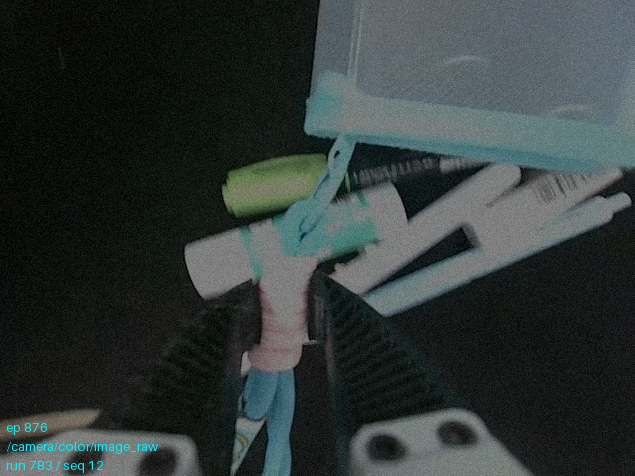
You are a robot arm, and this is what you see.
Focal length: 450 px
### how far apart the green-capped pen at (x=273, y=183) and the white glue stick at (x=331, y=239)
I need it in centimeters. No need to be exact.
Approximately 3 cm.

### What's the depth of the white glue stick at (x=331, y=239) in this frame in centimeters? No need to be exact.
Approximately 17 cm.

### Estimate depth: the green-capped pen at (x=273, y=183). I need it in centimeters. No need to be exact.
Approximately 17 cm.

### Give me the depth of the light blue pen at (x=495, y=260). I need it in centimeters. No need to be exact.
Approximately 19 cm.

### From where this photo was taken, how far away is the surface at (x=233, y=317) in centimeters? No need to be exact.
Approximately 11 cm.

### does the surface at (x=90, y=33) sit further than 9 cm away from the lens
Yes.

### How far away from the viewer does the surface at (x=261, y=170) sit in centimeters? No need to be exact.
Approximately 17 cm.

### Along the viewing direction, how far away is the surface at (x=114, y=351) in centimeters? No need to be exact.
Approximately 19 cm.

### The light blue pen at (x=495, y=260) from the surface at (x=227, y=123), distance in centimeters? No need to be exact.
Approximately 12 cm.

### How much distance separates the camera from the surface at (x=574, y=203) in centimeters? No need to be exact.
Approximately 18 cm.

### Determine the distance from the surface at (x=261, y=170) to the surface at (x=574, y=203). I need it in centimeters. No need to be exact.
Approximately 13 cm.

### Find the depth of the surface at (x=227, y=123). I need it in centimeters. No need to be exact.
Approximately 17 cm.

